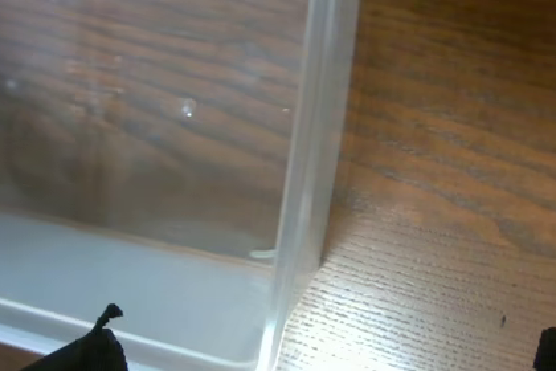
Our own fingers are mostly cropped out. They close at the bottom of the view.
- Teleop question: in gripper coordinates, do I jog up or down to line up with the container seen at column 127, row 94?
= up
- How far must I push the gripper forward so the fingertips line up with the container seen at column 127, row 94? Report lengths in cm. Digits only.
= 17.7
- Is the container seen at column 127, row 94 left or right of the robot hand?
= left
